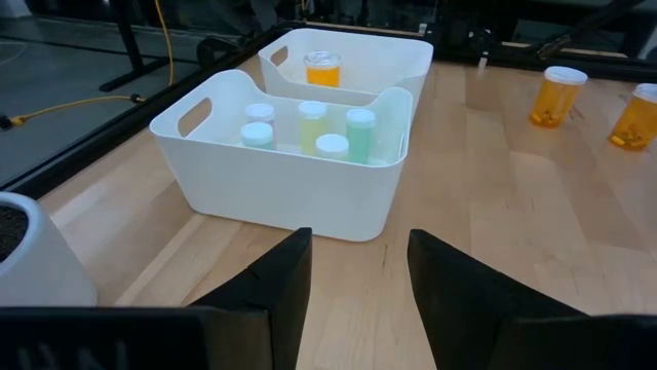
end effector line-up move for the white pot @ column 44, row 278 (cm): left by 16.0 / down by 4.8
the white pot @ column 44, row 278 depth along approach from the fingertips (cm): 4.9
